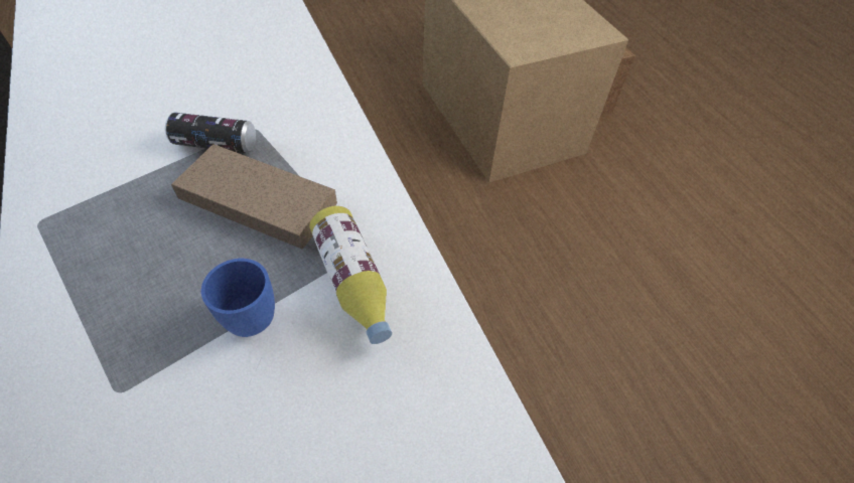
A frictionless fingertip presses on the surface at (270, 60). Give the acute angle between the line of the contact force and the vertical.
About 0 deg.
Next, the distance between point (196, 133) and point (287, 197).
About 20.8 centimeters.
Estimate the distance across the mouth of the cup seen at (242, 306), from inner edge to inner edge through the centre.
About 7.1 centimeters.
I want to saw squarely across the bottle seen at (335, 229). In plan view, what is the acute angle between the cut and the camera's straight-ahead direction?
About 66 deg.
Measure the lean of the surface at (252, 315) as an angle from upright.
About 2 deg.
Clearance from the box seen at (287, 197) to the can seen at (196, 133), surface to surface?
About 0.5 centimeters.
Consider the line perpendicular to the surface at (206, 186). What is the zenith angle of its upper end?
About 0 deg.
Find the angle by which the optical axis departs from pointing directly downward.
About 37 deg.
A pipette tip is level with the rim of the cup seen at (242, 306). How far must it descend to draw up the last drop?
About 6.8 centimeters.
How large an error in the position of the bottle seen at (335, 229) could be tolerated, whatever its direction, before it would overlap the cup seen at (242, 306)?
About 7.4 centimeters.
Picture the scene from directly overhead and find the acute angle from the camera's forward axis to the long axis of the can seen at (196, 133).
About 85 deg.
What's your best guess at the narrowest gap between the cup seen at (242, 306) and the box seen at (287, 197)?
About 8.4 centimeters.
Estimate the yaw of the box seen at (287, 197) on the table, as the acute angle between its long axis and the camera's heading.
About 68 deg.
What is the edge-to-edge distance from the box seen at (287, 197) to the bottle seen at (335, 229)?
About 0.5 centimeters.
